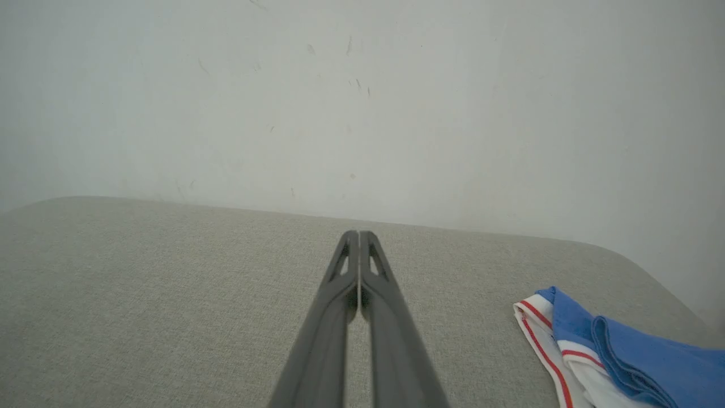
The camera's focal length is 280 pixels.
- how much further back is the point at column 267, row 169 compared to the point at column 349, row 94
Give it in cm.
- Roughly 9.4 centimetres
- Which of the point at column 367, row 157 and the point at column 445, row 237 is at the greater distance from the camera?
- The point at column 367, row 157
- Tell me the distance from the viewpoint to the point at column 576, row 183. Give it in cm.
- Roughly 48.2 centimetres
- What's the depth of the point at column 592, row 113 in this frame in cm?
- Roughly 42.8 centimetres
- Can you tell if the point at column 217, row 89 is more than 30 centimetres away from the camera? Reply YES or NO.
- YES
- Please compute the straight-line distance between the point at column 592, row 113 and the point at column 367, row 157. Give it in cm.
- Roughly 36.9 centimetres
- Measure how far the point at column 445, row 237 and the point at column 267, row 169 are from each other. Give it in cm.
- Roughly 36.9 centimetres
